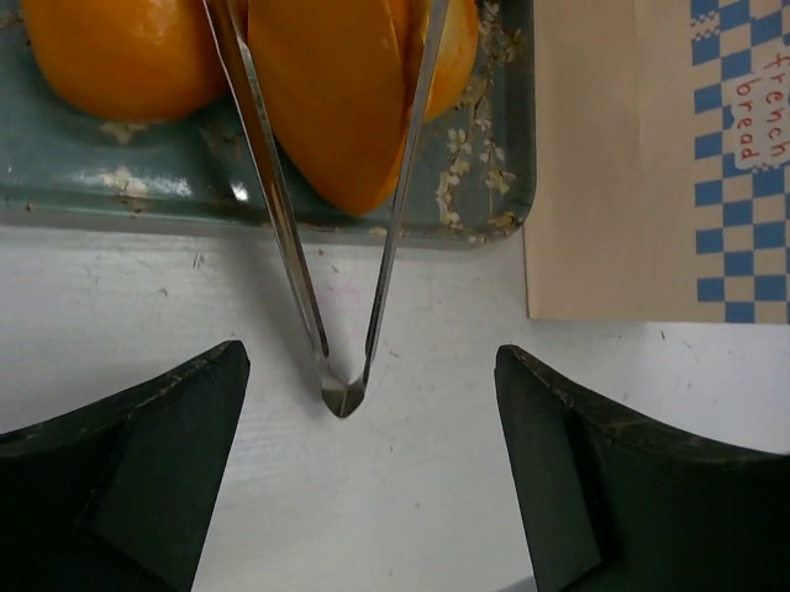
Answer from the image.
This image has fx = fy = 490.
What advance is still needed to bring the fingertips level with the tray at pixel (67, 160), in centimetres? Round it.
7 centimetres.
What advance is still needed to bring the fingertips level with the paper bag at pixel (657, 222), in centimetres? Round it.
11 centimetres.
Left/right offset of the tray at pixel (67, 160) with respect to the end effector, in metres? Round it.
0.12 metres left.
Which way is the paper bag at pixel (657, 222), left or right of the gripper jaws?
Right.
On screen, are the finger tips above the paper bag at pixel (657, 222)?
No.
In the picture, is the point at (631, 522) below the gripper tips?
Yes.
